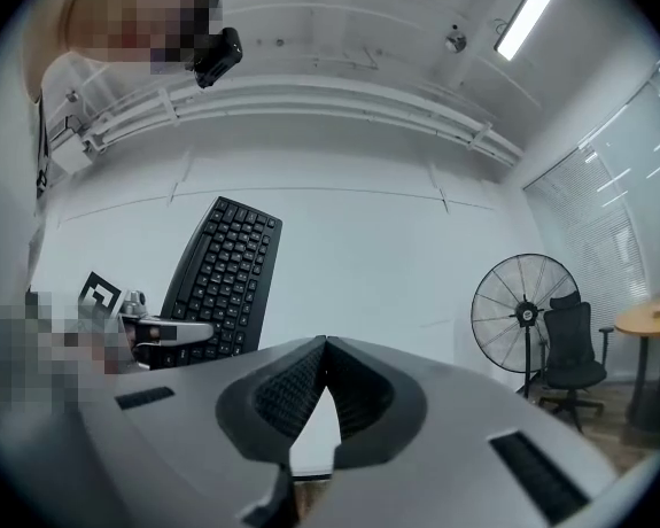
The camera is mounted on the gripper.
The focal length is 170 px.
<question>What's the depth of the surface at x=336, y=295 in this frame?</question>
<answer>107.0 centimetres</answer>
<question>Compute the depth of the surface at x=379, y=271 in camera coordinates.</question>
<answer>115.5 centimetres</answer>
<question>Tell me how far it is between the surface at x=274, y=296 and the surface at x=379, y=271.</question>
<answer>70.0 centimetres</answer>
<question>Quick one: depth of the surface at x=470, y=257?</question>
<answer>130.4 centimetres</answer>
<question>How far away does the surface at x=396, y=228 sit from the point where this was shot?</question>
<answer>127.6 centimetres</answer>
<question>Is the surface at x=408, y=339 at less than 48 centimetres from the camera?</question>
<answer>no</answer>
